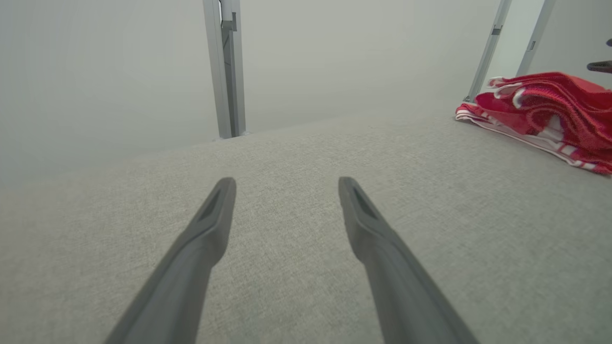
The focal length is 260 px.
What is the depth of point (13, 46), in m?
0.374
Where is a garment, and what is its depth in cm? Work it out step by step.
Pixel: (549, 112)
Edges: (536, 147), (565, 73)
Apparent size = sqrt((565 - 536)**2 + (147 - 73)**2) = 79 px
Physical size ~ 8.7 cm
Depth = focal length * physical size / apparent size = 260 * 8.7 / 79 = 28.6 cm
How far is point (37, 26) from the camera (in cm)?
37.8
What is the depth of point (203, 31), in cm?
50.3
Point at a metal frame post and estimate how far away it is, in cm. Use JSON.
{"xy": [223, 71], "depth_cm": 56.2}
